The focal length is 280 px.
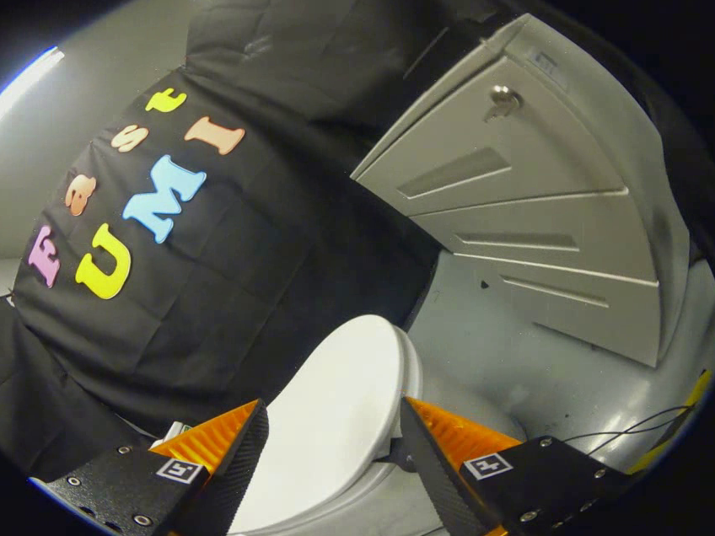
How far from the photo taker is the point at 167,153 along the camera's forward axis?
90.9 cm

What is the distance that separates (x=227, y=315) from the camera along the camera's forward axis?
953 mm

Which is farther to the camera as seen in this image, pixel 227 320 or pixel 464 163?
pixel 227 320

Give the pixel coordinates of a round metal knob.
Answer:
[503, 99]

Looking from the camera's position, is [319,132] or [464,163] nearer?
[464,163]

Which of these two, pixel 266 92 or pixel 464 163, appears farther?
pixel 266 92

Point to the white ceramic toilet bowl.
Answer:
(322,522)

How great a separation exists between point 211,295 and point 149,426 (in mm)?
795

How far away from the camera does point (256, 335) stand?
3.226ft

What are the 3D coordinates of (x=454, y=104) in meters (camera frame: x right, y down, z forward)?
(0.070, -0.131, 0.151)

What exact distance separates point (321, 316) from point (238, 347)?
0.362m

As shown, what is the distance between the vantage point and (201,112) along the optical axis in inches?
37.73

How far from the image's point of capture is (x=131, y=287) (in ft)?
2.726

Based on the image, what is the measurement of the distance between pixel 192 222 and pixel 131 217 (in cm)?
30.5

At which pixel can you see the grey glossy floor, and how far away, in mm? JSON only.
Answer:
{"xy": [542, 370], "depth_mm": 495}

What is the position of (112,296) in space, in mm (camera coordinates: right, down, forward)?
(-996, 110, 798)

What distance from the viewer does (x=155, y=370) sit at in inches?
32.53

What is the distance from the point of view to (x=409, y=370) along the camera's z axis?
0.242 m

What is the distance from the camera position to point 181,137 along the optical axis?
92.9 cm

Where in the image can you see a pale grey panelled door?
(533, 226)

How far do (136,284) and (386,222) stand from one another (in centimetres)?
109.5
